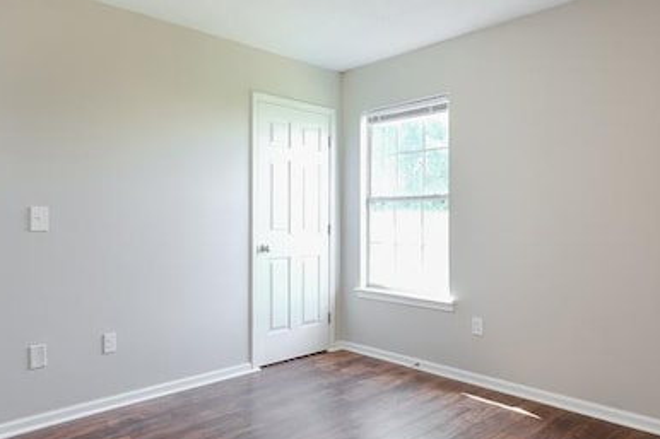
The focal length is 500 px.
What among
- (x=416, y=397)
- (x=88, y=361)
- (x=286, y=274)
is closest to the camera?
(x=88, y=361)

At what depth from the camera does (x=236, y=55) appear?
385 cm

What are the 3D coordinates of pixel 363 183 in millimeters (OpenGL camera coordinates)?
(272, 324, -4616)

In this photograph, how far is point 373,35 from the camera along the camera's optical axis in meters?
3.84

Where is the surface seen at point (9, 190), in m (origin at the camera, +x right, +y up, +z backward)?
(-1.82, 0.17, -2.58)

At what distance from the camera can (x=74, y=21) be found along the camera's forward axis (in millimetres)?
2864

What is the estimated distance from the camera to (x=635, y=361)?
323 cm

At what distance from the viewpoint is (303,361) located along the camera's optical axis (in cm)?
425

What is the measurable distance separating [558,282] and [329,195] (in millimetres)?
1972

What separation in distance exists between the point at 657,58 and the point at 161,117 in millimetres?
3009

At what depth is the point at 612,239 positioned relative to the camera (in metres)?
3.30

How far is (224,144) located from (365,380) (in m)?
2.09

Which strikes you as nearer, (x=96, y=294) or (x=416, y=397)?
(x=96, y=294)

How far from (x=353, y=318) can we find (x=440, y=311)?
91cm

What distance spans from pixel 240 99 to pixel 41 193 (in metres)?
1.71

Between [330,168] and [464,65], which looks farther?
[330,168]

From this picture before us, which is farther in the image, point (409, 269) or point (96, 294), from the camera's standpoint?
point (409, 269)

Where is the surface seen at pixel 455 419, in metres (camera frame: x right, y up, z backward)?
(0.74, -1.22, -3.16)

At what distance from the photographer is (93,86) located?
2.95m

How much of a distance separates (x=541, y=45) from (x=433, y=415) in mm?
2525

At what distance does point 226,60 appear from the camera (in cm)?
377

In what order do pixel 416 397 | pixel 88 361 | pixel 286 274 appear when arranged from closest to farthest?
1. pixel 88 361
2. pixel 416 397
3. pixel 286 274

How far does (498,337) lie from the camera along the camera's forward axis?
3772mm
